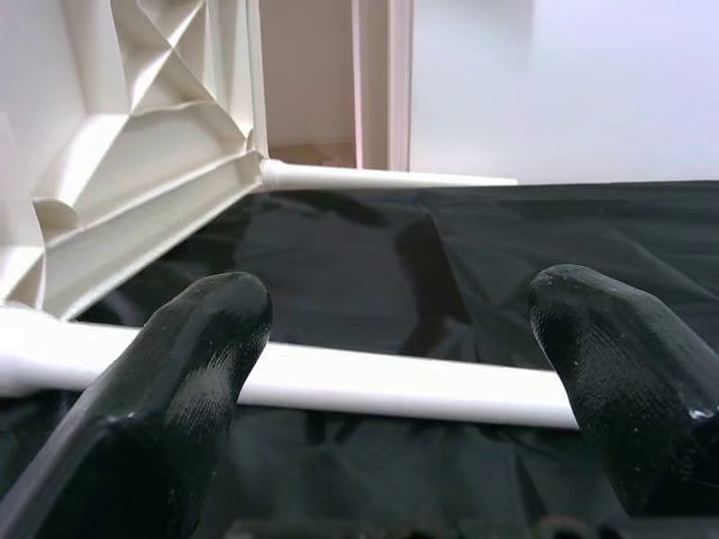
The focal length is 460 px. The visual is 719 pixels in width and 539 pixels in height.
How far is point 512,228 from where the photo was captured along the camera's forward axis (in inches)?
19.61

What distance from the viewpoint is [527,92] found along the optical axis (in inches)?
27.04

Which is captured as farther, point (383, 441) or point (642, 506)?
point (383, 441)

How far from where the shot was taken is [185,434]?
64 mm

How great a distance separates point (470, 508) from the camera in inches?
8.04

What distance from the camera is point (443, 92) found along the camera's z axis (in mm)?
684

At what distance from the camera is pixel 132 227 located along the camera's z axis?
1.350 feet

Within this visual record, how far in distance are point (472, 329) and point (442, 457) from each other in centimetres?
12.5

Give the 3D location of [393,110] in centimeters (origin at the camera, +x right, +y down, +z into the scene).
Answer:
(4.7, -24.7, 70.4)

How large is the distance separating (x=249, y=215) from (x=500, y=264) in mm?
284

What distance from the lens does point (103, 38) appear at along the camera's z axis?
0.312m

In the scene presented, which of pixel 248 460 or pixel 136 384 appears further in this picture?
pixel 248 460

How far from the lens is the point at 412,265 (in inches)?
16.60

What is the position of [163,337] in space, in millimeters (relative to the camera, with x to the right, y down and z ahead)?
(-30, 10, 68)

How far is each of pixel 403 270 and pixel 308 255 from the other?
92mm

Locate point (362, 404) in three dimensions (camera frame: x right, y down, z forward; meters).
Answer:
(-0.001, 0.069, 0.235)

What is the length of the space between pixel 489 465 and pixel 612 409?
6.64 inches

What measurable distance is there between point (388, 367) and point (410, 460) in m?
0.046

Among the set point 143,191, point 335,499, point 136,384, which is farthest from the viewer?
point 143,191

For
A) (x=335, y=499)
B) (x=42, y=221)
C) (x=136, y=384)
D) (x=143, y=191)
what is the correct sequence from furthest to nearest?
(x=143, y=191), (x=42, y=221), (x=335, y=499), (x=136, y=384)

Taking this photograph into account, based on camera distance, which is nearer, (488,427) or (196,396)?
(196,396)

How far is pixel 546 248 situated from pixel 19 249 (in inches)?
16.98

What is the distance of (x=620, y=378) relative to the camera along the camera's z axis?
70mm
